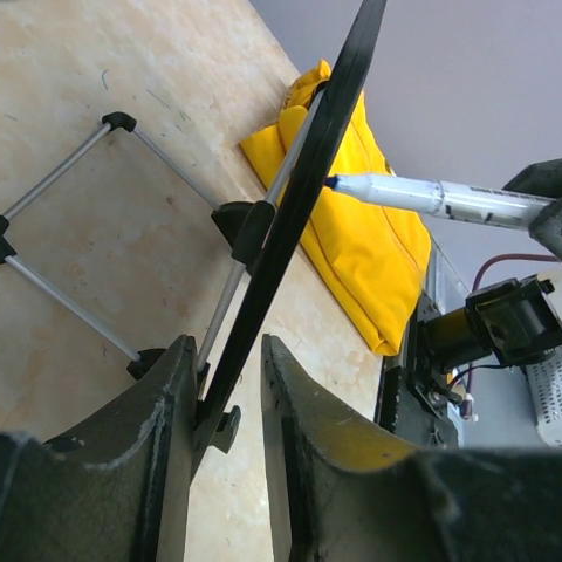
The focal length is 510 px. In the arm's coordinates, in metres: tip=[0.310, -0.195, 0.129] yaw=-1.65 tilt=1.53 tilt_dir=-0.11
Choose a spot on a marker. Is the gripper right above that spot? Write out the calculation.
Marker: pixel (425, 197)
Where the gripper would land: (44, 449)
Gap right in the picture ≈ 0.014 m
Gap up in the picture ≈ 0.023 m
Picture right, in the arm's axes = (cos(yaw), sin(yaw)) = (cos(-1.65), sin(-1.65)) = (-0.079, -0.997)
Picture up, in the arm's axes = (-sin(yaw), cos(yaw)) = (0.997, -0.079)
Move = gap right * picture right + gap up * picture up = 0.014 * (-0.079, -0.997) + 0.023 * (0.997, -0.079) = (0.022, -0.016) m
Target = tip + move = (0.310, -0.195) + (0.022, -0.016) = (0.332, -0.211) m
Length of the move = sqrt(0.022^2 + (-0.016)^2) = 0.027 m
Lined up (within 0.02 m)? 0.027 >= 0.02, so no
